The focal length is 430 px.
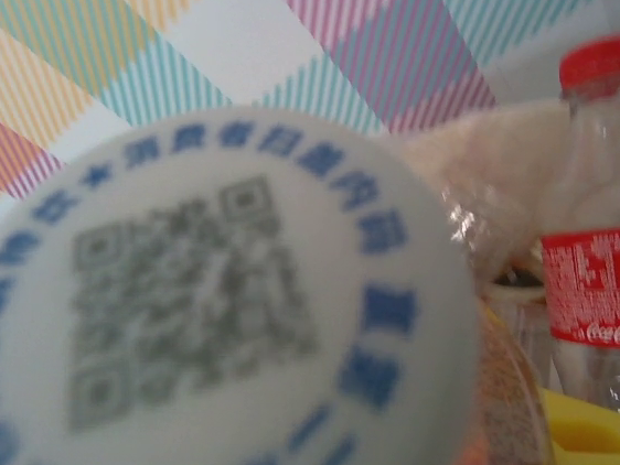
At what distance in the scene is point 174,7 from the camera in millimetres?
305

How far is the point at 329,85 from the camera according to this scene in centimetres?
35.4

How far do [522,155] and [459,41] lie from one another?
0.133m

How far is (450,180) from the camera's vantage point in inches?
11.10

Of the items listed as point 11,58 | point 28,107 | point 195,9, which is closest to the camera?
point 195,9

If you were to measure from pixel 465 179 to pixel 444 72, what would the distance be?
4.54 inches

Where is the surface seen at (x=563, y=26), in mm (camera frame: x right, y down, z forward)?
(187, -152, 318)

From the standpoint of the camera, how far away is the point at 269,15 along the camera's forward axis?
31.0 centimetres

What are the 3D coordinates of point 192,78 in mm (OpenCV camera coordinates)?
(-95, -124, 348)

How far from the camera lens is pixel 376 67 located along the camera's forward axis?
0.342 metres

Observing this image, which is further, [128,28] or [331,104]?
[331,104]

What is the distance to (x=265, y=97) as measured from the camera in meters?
0.361

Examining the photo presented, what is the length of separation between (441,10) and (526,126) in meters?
0.132

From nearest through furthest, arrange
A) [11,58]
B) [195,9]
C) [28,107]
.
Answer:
1. [195,9]
2. [11,58]
3. [28,107]

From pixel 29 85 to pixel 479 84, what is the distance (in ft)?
1.210

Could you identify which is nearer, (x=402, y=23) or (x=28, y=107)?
(x=402, y=23)

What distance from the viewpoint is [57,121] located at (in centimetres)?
37.9

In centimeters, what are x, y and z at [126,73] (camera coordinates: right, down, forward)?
(-14.7, -12.7, 34.4)

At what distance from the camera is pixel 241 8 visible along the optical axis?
12.06 inches

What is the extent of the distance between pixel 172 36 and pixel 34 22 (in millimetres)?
99

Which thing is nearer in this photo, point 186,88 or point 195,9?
point 195,9

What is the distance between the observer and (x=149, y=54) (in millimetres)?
332

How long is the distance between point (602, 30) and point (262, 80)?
260 mm
